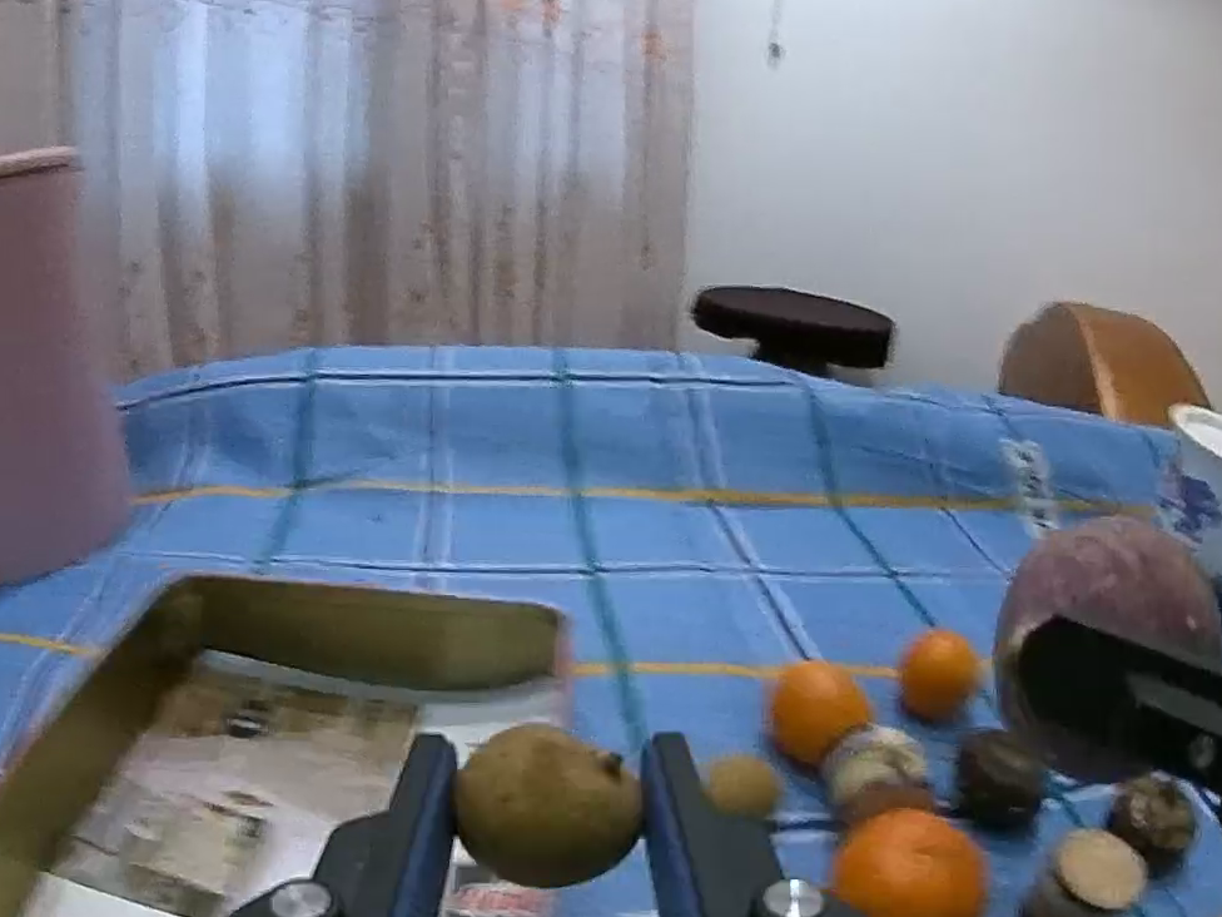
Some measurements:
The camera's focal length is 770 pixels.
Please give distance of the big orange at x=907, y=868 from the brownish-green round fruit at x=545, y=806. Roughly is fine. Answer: 12 cm
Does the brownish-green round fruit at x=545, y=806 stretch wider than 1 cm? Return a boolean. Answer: true
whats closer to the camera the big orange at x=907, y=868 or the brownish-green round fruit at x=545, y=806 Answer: the brownish-green round fruit
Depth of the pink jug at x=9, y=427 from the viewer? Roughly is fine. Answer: 30 cm
